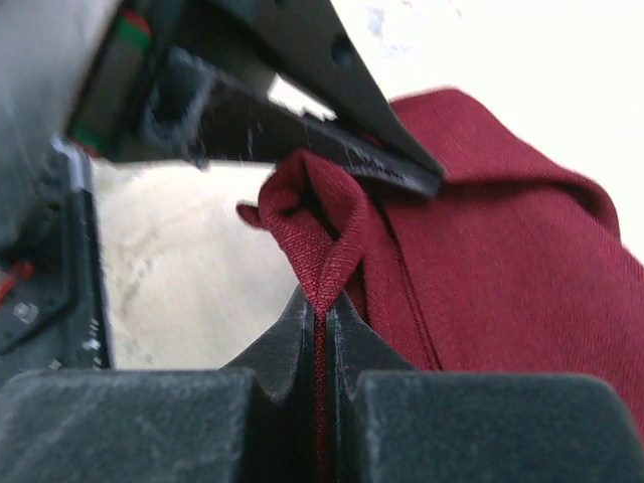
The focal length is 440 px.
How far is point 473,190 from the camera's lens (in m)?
0.180

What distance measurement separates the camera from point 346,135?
0.139m

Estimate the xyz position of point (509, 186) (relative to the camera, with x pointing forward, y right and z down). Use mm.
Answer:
(177, 76, -22)

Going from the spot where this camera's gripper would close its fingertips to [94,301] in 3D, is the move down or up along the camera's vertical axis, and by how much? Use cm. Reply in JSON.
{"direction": "down", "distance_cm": 2.3}

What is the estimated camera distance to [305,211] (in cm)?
13.3

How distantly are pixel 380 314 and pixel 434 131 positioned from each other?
9.3cm

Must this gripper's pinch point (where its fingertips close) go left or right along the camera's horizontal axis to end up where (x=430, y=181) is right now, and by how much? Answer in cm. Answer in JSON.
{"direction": "right", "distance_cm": 4.3}

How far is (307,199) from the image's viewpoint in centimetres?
13.5

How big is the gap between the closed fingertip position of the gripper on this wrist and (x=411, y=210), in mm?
53

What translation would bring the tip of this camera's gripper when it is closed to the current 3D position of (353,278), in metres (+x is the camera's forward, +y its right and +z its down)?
(0.001, 0.011, -0.005)

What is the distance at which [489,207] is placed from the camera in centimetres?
17.7

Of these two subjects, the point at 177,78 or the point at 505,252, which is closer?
the point at 177,78

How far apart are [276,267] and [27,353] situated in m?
0.192

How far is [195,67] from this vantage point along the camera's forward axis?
96 millimetres

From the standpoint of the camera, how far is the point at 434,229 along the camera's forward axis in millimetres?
173

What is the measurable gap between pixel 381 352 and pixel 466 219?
0.347ft

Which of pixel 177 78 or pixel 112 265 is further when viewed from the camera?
pixel 112 265

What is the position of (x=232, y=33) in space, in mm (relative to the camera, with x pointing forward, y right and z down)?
(107, -22, -51)

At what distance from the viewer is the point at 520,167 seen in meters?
0.174

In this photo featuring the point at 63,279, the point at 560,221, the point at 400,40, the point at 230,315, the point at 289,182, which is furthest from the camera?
the point at 63,279

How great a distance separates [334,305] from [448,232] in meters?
0.076

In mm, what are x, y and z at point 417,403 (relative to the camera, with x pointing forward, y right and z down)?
(32, 7, 12)

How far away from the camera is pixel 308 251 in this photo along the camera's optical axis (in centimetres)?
12.4

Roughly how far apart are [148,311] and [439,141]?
196 millimetres

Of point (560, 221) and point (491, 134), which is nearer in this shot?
point (560, 221)

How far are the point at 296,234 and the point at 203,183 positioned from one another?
0.197 m

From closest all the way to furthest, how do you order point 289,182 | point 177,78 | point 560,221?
point 177,78 < point 289,182 < point 560,221
